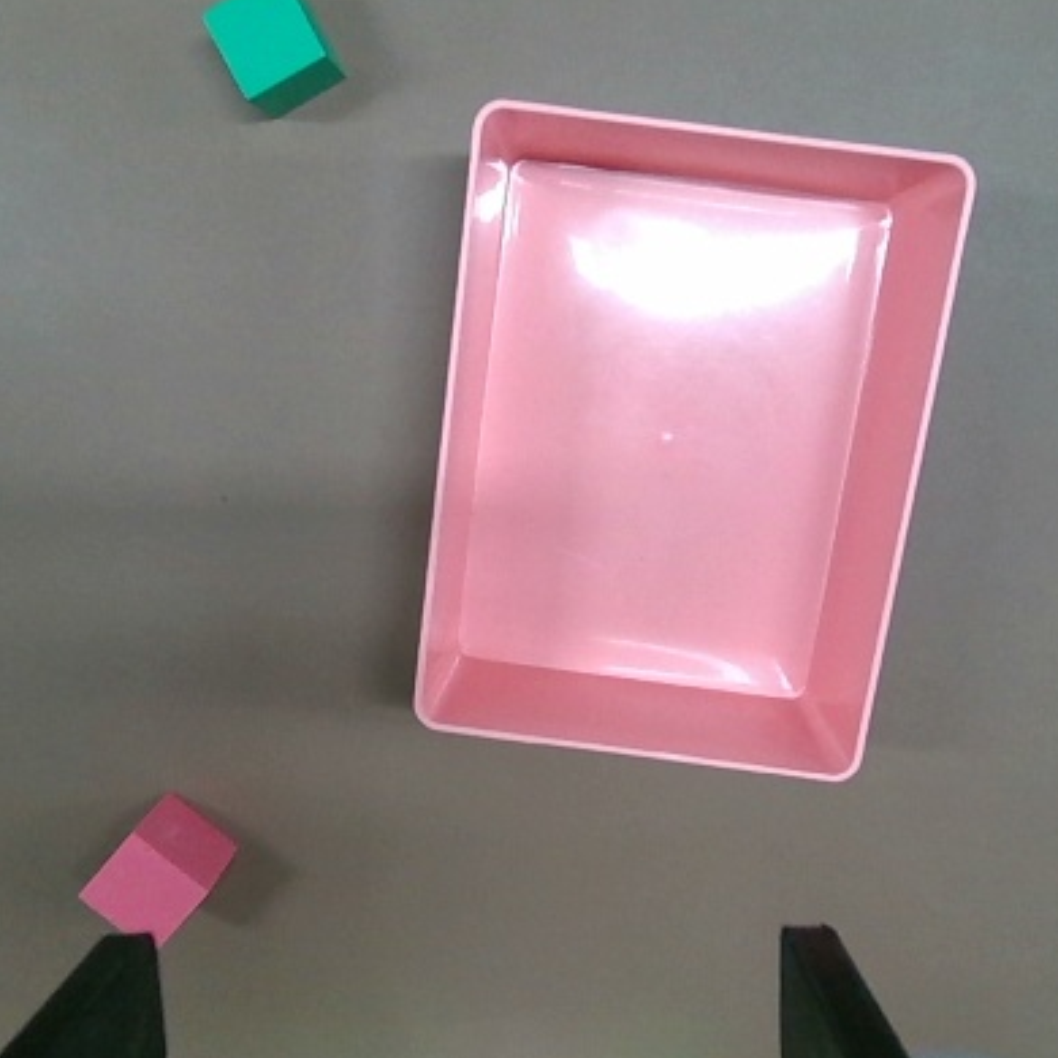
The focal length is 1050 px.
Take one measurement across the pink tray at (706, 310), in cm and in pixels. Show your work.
Physical size ≈ 32.4 cm
Edges: (650, 751), (727, 132)
Size in pixels = √((727 − 650)² + (751 − 132)²) = 624 px
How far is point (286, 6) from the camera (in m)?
0.538
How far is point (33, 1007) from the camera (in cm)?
73.4
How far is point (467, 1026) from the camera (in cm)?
72.0
